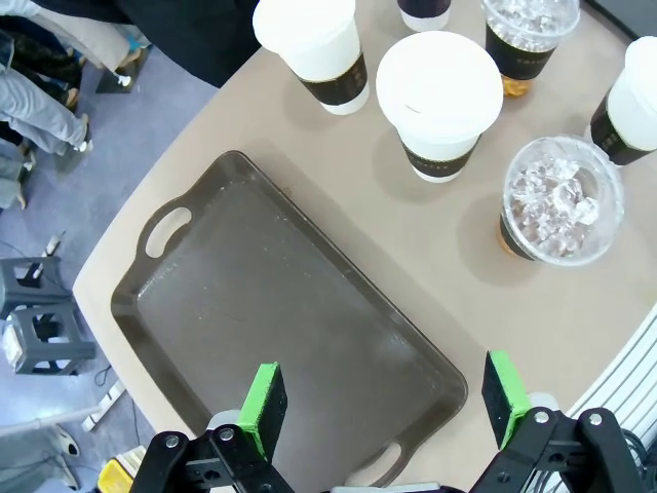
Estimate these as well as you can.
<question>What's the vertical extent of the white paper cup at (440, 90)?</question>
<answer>Approximately 17.3 cm.</answer>
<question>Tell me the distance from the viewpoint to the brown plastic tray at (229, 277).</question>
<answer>Approximately 43.5 cm.</answer>
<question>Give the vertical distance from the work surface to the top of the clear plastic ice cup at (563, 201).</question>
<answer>Approximately 15.0 cm.</answer>
